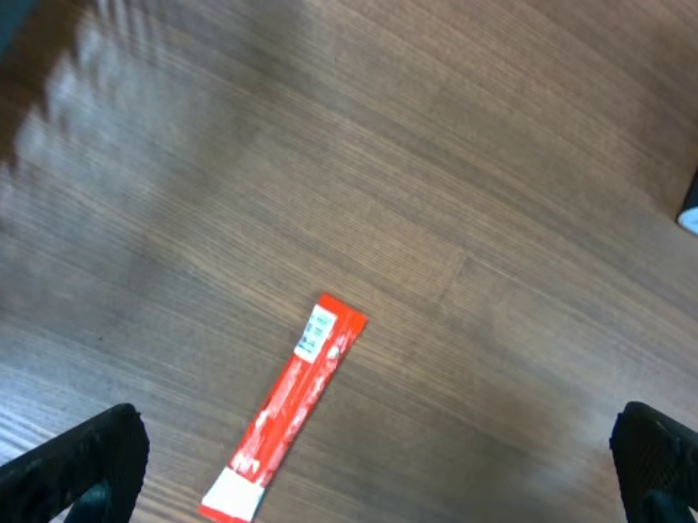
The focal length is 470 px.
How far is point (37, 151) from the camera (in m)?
0.276
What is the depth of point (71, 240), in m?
0.280
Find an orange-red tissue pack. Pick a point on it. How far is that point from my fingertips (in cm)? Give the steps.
Where the fingertips would meet: pixel (377, 429), depth ≈ 9.5 cm
Orange-red tissue pack: pixel (338, 321), depth ≈ 31.4 cm
Ahead = object depth − fingertip depth = 31.4 − 9.5 = 21.9 cm
Right of the fingertips ≈ -2.8 cm
Down from the fingertips ≈ 0.5 cm
Straight-line distance = √(ahead² + right² + down²) = √(21.9² + (-2.8)² + 0.5²) = 22.1 cm
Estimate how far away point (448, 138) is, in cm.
33.2
